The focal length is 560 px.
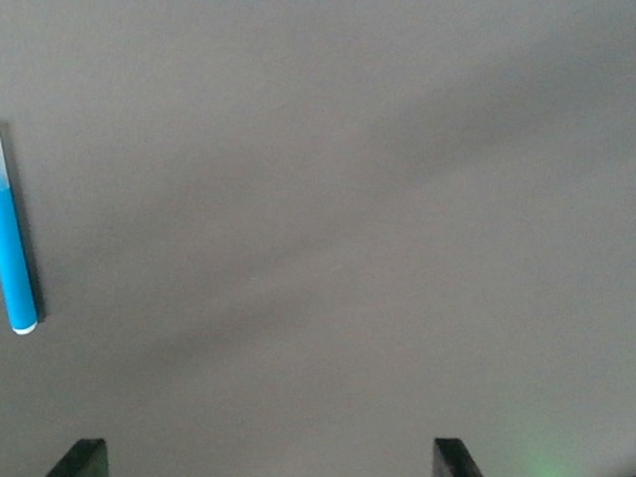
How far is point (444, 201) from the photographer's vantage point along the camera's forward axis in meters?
0.347

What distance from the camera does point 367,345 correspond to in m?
0.394

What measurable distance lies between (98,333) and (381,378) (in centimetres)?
20.4

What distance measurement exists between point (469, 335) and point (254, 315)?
0.157 m

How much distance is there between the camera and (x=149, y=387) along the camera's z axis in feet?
1.263

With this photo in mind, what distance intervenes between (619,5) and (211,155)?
0.234m

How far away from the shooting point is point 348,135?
0.318 m

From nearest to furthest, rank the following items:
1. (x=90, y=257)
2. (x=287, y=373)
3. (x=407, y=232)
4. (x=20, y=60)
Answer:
1. (x=20, y=60)
2. (x=90, y=257)
3. (x=407, y=232)
4. (x=287, y=373)

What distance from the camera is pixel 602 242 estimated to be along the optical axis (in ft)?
1.248

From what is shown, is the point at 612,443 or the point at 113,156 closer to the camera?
the point at 113,156

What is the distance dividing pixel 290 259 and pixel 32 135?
0.163 metres

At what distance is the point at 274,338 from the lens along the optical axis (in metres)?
0.379

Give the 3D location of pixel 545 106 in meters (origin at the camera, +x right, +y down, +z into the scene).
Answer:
(0.131, -0.076, 0.327)

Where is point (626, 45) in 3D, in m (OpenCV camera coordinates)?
(0.171, -0.107, 0.317)

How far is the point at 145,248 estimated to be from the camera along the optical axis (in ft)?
1.093

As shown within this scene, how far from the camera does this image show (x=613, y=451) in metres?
0.495

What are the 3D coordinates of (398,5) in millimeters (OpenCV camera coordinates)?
(41, -119, 289)

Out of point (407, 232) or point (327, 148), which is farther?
point (407, 232)

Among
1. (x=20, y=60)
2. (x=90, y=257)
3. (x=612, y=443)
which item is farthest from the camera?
(x=612, y=443)

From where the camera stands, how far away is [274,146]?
0.315 m

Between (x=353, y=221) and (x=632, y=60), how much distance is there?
0.181 meters

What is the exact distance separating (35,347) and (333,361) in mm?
203

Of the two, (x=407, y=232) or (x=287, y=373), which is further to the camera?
(x=287, y=373)
